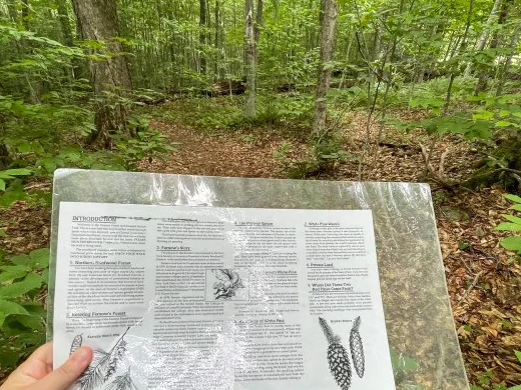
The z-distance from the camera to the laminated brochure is 0.398 meters.
